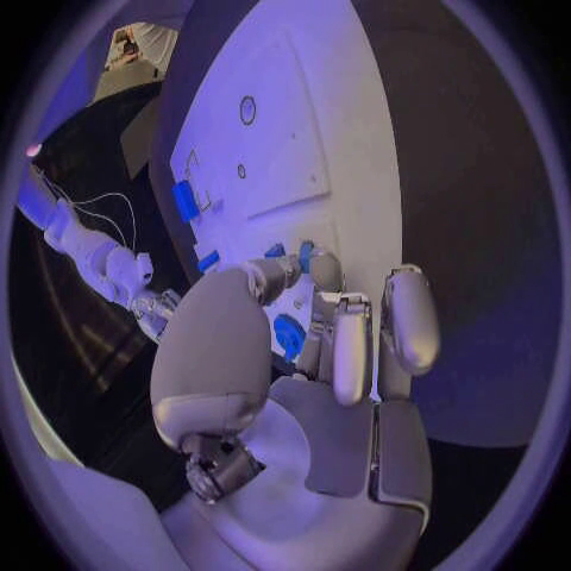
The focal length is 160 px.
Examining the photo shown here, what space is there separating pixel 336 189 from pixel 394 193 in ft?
0.144

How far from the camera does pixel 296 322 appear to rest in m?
0.213

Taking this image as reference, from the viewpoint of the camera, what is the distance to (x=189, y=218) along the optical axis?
239 mm

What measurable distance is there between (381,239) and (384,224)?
0.010 meters

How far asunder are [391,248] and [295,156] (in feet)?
0.313

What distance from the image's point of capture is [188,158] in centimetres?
20.2

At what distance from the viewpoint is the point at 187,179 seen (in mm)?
229

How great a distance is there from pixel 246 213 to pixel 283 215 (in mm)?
53

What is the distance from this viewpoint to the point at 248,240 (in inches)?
7.85

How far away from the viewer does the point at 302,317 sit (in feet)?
0.663

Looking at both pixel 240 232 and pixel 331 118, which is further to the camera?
pixel 240 232

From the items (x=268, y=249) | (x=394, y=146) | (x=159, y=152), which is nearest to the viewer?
(x=394, y=146)

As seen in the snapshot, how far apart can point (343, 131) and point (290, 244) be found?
0.308 feet

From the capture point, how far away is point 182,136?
189 mm

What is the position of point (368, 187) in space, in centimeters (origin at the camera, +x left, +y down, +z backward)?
(-5.8, -5.6, -9.7)

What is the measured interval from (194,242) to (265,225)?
27.5cm

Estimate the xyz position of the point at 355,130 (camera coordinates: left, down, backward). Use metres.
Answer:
(-0.046, -0.085, -0.084)

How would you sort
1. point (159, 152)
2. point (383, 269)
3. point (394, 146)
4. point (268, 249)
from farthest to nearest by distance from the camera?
1. point (159, 152)
2. point (268, 249)
3. point (383, 269)
4. point (394, 146)

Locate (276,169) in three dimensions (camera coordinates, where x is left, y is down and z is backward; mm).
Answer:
(10, -83, -128)

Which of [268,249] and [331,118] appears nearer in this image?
[331,118]

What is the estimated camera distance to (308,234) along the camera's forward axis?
140 millimetres

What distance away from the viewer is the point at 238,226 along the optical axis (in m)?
0.200

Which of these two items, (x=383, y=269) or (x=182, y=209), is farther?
(x=182, y=209)
